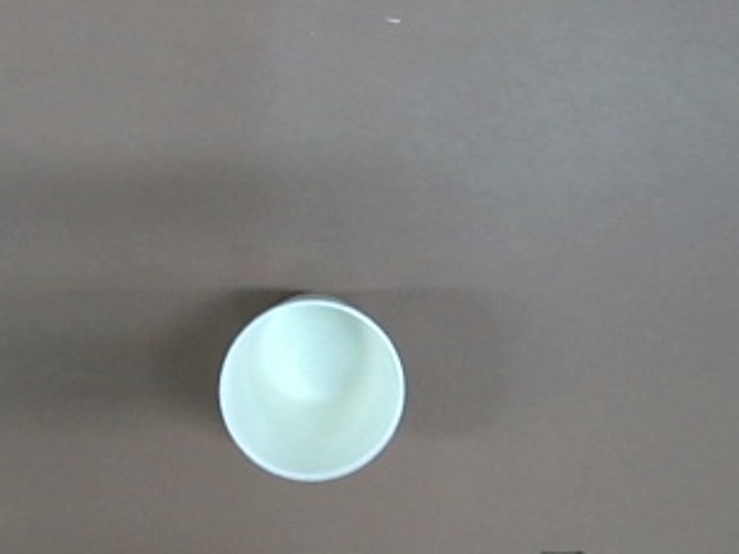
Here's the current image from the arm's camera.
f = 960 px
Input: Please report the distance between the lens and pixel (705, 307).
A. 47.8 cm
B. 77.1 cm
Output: A
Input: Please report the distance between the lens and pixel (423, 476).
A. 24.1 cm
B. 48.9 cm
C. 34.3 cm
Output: B
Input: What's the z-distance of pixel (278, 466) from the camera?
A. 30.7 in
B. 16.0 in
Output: B
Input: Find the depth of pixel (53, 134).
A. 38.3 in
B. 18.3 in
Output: B
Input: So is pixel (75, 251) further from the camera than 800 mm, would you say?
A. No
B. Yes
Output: A
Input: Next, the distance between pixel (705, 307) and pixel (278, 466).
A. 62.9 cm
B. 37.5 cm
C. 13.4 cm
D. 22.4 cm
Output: D
